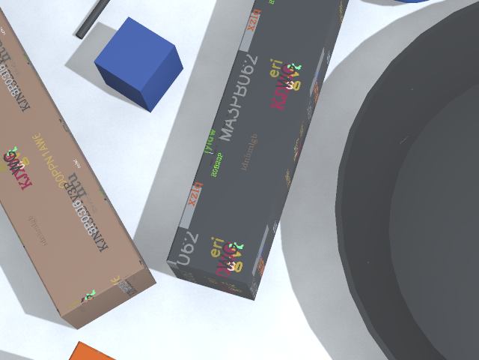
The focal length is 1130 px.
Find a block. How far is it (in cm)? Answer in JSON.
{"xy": [139, 64], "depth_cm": 60.0}
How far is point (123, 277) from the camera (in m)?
0.560
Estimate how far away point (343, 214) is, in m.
0.551
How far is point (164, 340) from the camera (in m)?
0.585
